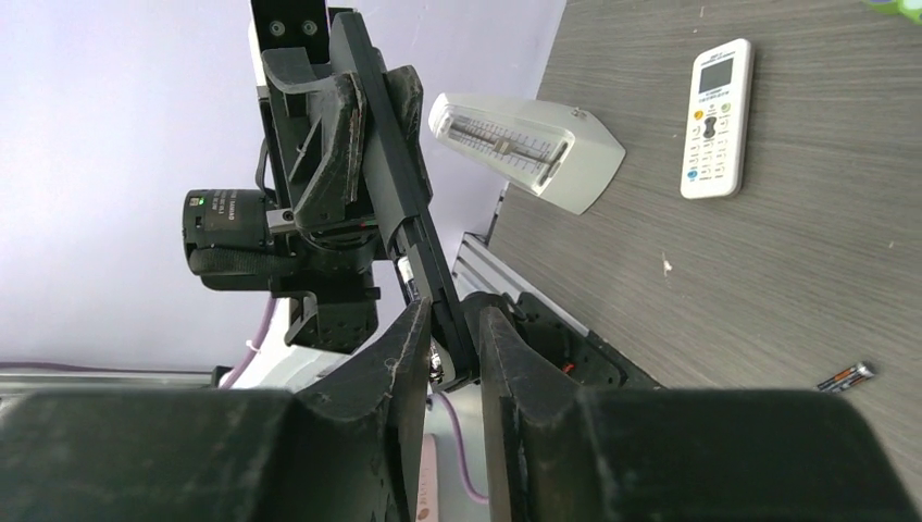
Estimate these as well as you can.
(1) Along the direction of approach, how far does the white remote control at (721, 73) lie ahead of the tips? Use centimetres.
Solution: 29.1cm.
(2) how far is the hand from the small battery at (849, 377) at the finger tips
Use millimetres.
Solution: 300mm.
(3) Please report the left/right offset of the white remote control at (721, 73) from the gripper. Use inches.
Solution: 8.6in to the right.
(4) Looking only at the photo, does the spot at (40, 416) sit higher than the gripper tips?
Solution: No.
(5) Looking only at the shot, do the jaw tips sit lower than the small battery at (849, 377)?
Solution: No.
